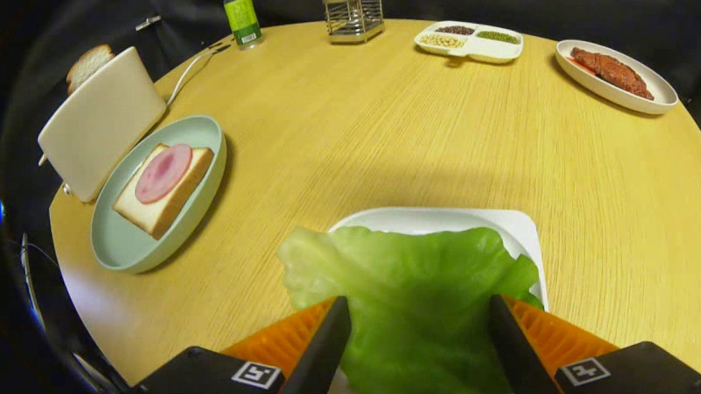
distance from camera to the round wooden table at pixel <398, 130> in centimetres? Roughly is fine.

26 centimeters

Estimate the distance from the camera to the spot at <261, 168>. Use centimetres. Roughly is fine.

27 centimeters

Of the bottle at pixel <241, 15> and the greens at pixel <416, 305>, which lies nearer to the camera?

the greens

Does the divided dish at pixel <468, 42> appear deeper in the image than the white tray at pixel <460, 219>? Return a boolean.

true

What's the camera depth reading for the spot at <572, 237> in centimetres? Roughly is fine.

16 centimeters

